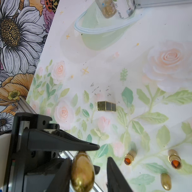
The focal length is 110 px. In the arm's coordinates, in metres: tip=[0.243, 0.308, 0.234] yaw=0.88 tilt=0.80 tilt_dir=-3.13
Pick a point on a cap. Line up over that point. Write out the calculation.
Cap: pixel (82, 171)
Going straight down, the gripper lands at: (137, 130)
Error right in the image ≈ 0.003 m
Error up in the image ≈ -0.001 m
Image right, in the arm's axes = (cos(yaw), sin(yaw)) = (cos(0.88), sin(0.88)) = (0.637, 0.771)
Image up, in the arm's axes = (-sin(yaw), cos(yaw)) = (-0.771, 0.637)
Move = error right × image right + error up × image up = 0.003 × (0.637, 0.771) + (-0.001) × (-0.771, 0.637) = (0.003, 0.002) m
Target = tip + move = (0.243, 0.308) + (0.003, 0.002) = (0.246, 0.310) m
Length of the move = √(0.003² + 0.002²) = 0.004 m
Lined up before moving (within 0.02 m)? 0.004 < 0.02, so yes
